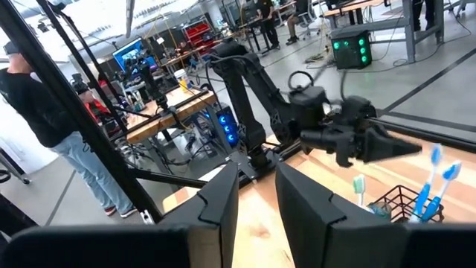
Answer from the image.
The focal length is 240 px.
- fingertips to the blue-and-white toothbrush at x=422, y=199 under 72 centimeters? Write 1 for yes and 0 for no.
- 1
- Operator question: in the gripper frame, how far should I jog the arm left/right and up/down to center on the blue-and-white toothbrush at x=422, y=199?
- 29.2 centimeters to the right, 18.6 centimeters down
